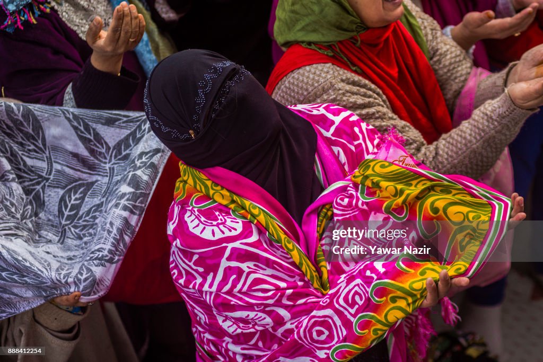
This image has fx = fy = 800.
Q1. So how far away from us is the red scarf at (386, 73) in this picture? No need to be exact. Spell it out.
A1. one hundred sixty-eight centimetres

